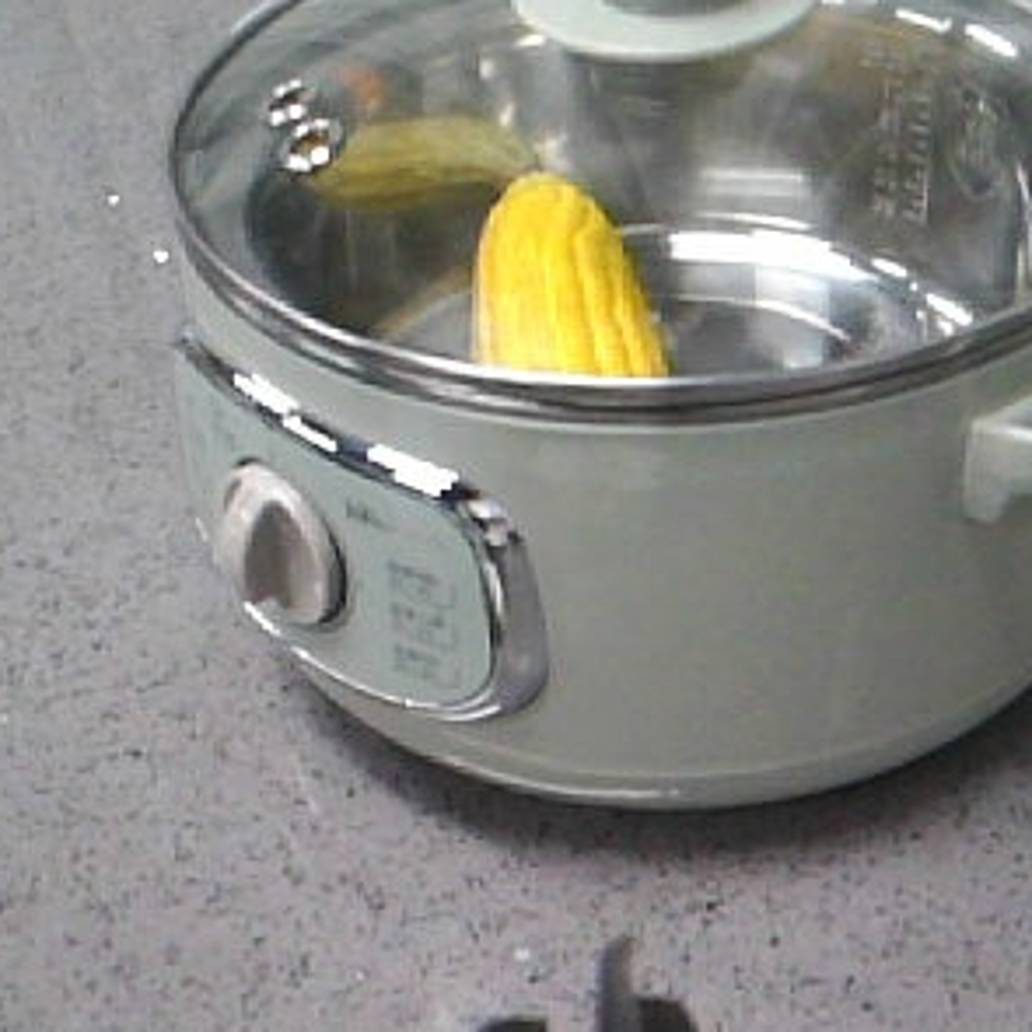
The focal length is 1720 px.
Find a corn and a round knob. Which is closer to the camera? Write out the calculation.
Corn: pixel (554, 274), depth ≈ 45.1 cm
Round knob: pixel (274, 547), depth ≈ 38.4 cm
Comparison: 38.4 < 45.1
Answer: round knob
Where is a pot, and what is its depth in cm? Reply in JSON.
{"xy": [453, 557], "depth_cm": 36.1}
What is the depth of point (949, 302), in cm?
48.2
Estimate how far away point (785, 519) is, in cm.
34.9
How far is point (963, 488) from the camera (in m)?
0.356
